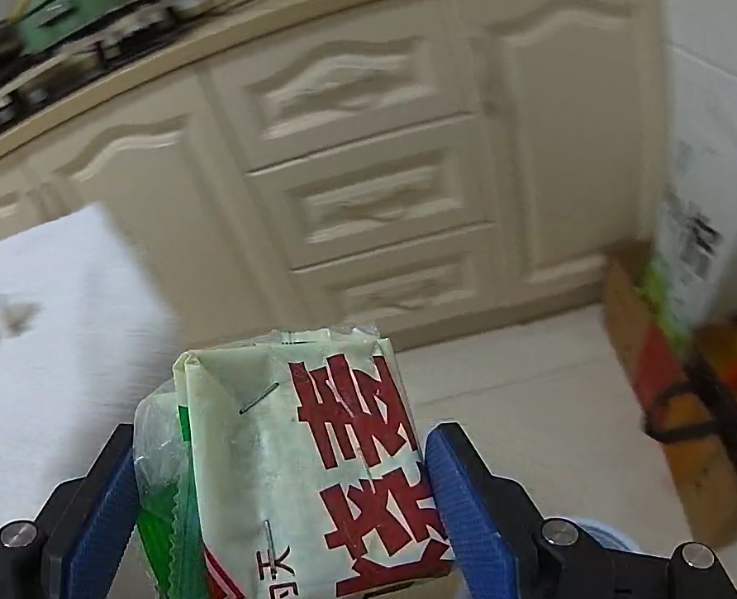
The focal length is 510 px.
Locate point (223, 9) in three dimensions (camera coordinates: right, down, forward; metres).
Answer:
(-0.283, -0.615, 0.917)

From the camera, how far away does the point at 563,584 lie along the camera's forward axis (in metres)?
0.062

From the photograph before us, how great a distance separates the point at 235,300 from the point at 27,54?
2.410 ft

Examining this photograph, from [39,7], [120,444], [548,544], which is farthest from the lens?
[39,7]

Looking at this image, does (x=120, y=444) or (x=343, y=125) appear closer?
(x=120, y=444)

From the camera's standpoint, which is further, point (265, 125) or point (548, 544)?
point (265, 125)

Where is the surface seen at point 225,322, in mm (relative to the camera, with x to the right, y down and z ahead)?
(-309, 51, 1077)

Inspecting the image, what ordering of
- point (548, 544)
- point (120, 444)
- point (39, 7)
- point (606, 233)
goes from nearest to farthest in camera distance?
point (548, 544) → point (120, 444) → point (39, 7) → point (606, 233)

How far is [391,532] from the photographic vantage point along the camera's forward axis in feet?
0.319

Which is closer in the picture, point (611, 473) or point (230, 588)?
point (230, 588)

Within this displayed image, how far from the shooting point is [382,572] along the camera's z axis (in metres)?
0.093

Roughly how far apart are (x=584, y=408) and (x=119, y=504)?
100.9 cm

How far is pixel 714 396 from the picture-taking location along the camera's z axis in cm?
57.4

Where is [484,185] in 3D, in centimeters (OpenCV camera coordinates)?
(21.7, -20.7, 90.7)

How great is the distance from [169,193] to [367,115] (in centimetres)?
38.2

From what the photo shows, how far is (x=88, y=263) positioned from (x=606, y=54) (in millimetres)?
850

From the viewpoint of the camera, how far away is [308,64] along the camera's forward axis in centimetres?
74.1

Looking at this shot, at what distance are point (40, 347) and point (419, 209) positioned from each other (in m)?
0.749

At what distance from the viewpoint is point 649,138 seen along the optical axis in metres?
0.850

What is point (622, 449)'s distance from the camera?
2.814ft

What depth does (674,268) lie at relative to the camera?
2.434 ft

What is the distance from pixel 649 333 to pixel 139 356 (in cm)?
86.5

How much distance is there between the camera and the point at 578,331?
1.097 metres
